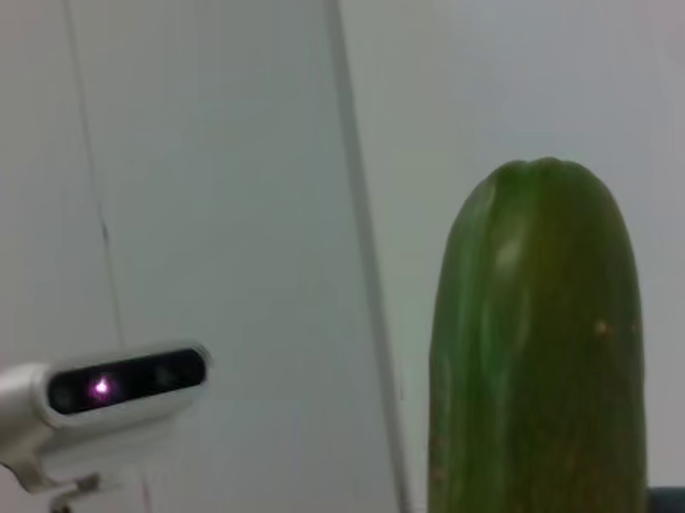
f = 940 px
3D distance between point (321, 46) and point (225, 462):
0.59 meters
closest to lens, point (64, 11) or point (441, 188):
point (441, 188)
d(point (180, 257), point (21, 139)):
0.26 meters
